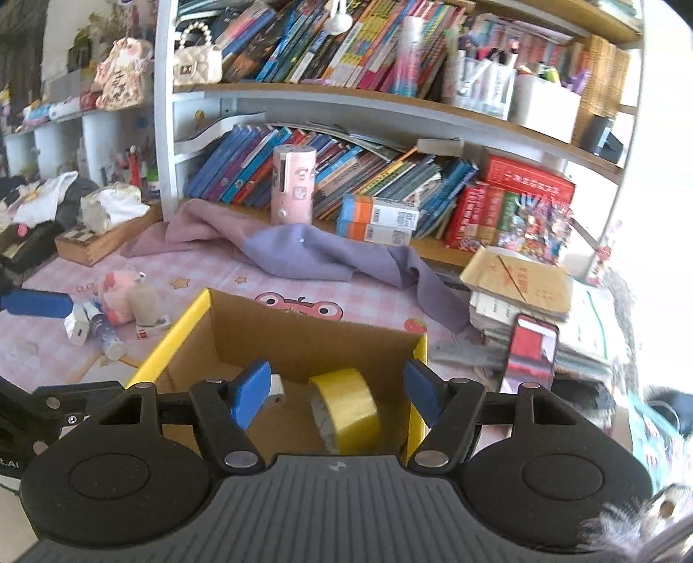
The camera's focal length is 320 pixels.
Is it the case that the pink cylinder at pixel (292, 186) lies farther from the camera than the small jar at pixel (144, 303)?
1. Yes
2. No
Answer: 1. Yes
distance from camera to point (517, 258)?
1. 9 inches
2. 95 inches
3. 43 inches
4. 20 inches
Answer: 4. 20 inches
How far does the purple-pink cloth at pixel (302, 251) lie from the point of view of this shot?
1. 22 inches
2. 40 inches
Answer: 1. 22 inches
